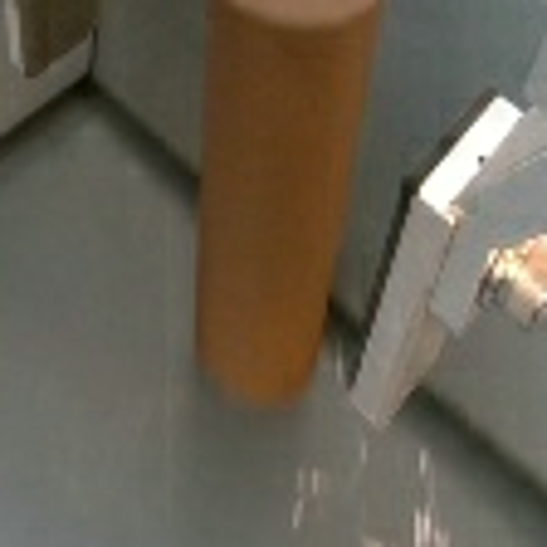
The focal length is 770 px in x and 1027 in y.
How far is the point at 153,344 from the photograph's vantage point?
243 millimetres

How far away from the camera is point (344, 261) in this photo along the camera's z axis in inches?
9.80

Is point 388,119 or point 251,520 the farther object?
point 388,119

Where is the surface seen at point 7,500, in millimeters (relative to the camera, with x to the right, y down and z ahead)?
(-75, 48, 207)

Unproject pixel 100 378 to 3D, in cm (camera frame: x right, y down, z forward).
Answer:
(-5.4, 2.5, 23.4)

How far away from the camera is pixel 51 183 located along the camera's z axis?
277 mm

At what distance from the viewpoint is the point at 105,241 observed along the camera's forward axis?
0.869ft

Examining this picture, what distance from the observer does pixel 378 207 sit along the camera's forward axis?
24.7cm

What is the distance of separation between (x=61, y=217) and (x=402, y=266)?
6.84 inches

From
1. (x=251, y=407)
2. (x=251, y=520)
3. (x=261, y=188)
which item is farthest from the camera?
(x=251, y=407)

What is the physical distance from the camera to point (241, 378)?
0.757ft

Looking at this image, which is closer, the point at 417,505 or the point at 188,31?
the point at 417,505

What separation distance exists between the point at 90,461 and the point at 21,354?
0.039 meters

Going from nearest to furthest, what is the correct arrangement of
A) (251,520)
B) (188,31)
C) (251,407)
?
(251,520)
(251,407)
(188,31)

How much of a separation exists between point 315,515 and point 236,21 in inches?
4.19

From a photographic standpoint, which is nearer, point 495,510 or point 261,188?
point 261,188

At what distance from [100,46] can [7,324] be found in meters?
0.100

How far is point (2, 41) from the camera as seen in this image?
0.905 ft

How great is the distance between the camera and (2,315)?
0.242 metres

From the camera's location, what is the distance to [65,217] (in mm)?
269

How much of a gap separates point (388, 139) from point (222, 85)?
0.265ft

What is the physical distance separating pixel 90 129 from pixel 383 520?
0.158 m

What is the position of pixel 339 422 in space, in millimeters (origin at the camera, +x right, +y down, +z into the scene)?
(19, 34, 236)
